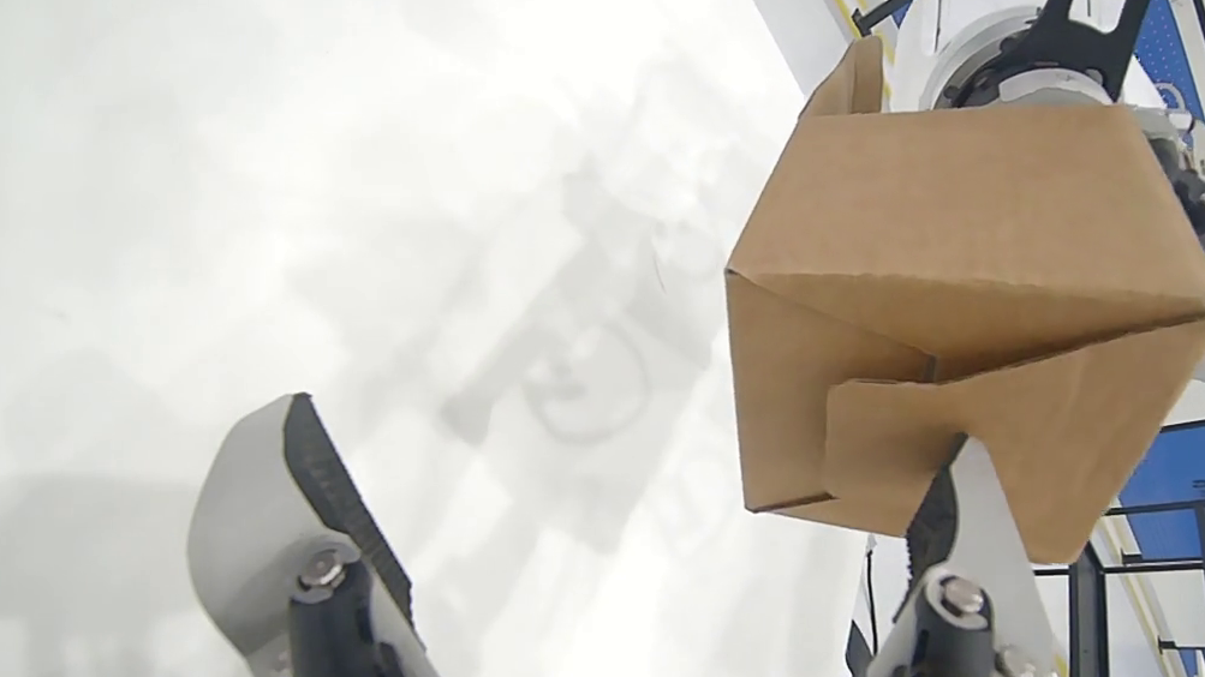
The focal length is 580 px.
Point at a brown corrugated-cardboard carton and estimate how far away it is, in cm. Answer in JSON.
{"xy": [1006, 276], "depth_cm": 9.5}
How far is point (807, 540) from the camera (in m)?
0.42
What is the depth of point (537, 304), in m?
0.28
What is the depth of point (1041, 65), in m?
0.21
